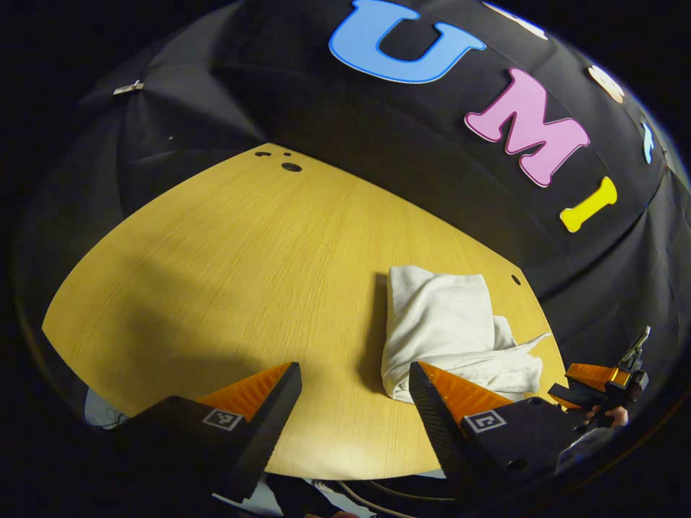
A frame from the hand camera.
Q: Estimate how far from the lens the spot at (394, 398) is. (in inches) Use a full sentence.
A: Seen from the camera, the spot at (394, 398) lies at a depth of 8.2in.
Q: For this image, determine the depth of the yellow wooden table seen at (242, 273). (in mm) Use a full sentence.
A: Along the camera's viewing axis, the yellow wooden table seen at (242, 273) is 262mm out.
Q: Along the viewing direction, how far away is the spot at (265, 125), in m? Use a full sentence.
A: The depth of the spot at (265, 125) is 0.568m.
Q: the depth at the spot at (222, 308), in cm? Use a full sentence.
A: The spot at (222, 308) sits 21.6cm from the camera.
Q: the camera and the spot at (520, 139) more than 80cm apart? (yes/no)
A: No.
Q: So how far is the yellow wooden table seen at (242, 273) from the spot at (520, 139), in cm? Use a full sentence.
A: As the crow flies, the yellow wooden table seen at (242, 273) to the spot at (520, 139) is 66.8cm.
